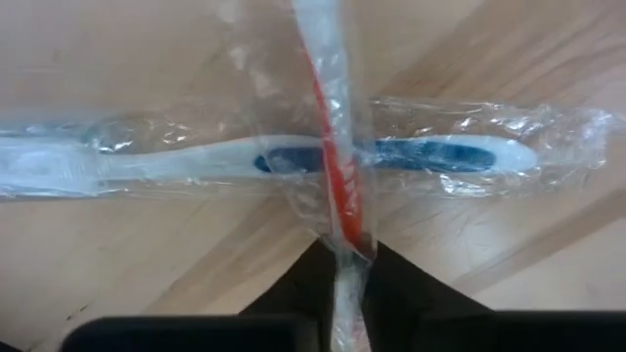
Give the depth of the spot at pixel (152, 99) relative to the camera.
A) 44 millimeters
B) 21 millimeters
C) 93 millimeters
C
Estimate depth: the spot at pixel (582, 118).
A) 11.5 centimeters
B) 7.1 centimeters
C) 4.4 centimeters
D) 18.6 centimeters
A
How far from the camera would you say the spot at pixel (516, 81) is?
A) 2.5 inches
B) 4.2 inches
B
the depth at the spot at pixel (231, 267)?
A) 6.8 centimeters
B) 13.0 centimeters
B
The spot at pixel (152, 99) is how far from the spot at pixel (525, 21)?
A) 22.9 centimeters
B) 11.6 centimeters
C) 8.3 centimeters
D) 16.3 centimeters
B
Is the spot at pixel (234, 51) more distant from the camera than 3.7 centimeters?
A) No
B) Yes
B
